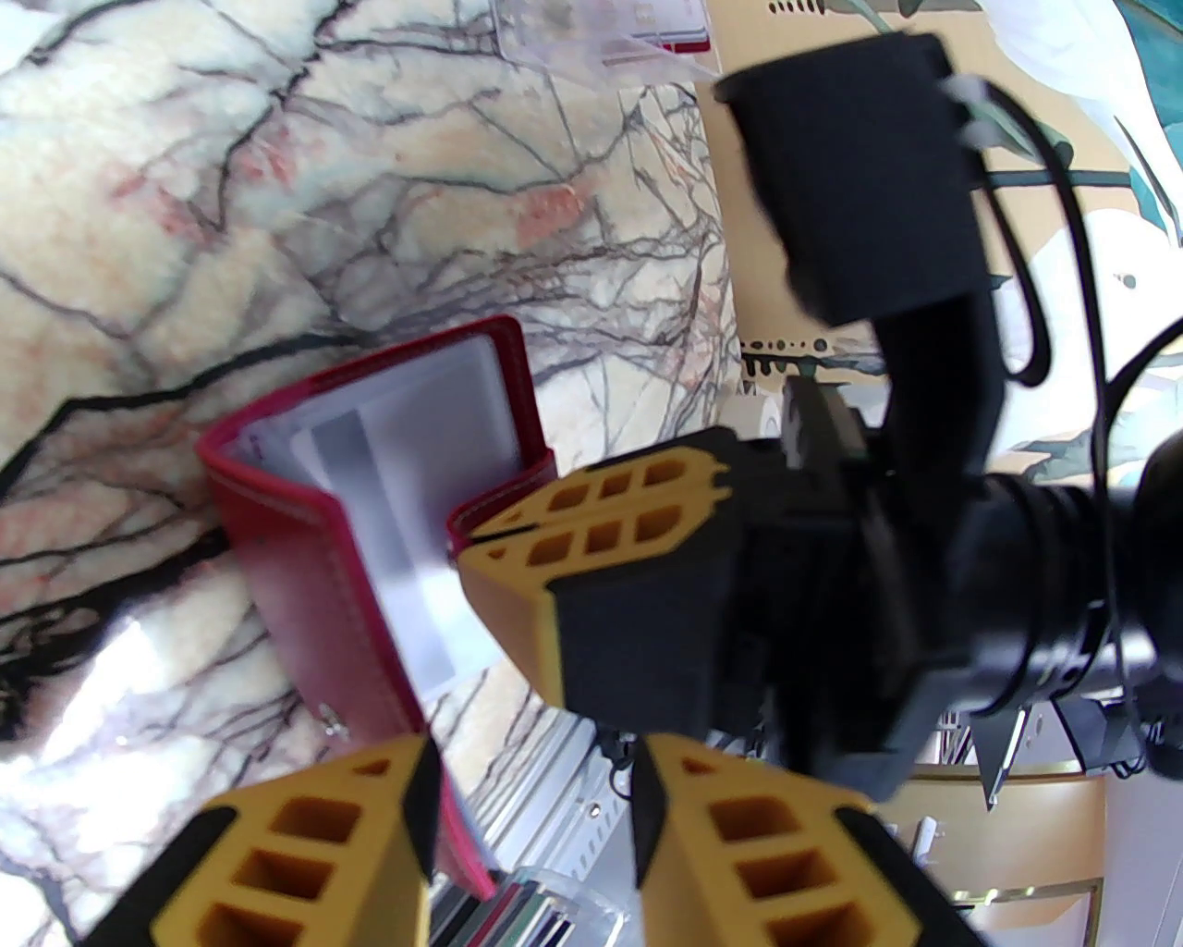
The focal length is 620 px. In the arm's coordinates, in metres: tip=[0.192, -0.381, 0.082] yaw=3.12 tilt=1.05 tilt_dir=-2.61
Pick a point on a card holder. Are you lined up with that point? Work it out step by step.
Card holder: at (293, 537)
Spot straight below the gripper: (345, 687)
Error right in the picture: about -0.015 m
Error up in the picture: about 0.032 m
Picture right, in the arm's axes = (cos(yaw), sin(yaw)) = (cos(3.12), sin(3.12)) = (-1.000, 0.022)
Picture up, in the arm's axes = (-sin(yaw), cos(yaw)) = (-0.022, -1.000)
Move = error right * picture right + error up * picture up = -0.015 * (-1.000, 0.022) + 0.032 * (-0.022, -1.000) = (0.014, -0.032) m
Goal = tip + move = (0.192, -0.381) + (0.014, -0.032) = (0.206, -0.413) m
Length of the move = sqrt(0.014^2 + (-0.032)^2) = 0.035 m
Lined up (within 0.02 m)? 0.035 >= 0.02, so no
